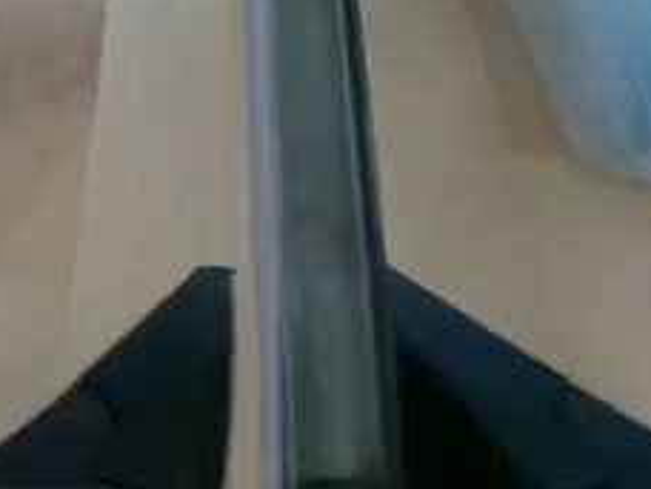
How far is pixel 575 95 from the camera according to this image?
31.9cm

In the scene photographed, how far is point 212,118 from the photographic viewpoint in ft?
1.02

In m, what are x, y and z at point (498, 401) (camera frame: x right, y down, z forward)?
(0.013, 0.012, 0.075)

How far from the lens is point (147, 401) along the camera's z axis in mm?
71

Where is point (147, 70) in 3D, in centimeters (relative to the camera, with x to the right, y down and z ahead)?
(-6.3, -6.2, 32.0)

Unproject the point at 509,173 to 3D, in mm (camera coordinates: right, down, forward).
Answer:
(59, -24, 315)

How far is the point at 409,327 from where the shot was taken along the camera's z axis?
0.286ft

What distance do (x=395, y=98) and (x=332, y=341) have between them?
26.2 cm

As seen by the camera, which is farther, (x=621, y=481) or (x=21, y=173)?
(x=21, y=173)

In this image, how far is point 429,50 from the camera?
13.66 inches

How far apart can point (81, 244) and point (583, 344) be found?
5.80 inches

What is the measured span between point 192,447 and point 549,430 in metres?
0.03

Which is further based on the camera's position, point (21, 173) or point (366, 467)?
point (21, 173)

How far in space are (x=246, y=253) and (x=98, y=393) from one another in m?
0.21

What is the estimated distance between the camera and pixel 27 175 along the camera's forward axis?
28.4cm

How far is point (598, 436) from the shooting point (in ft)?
0.23

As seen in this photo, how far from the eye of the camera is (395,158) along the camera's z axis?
1.023 ft

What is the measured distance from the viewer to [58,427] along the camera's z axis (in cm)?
6.6

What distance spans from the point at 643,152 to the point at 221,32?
0.487ft
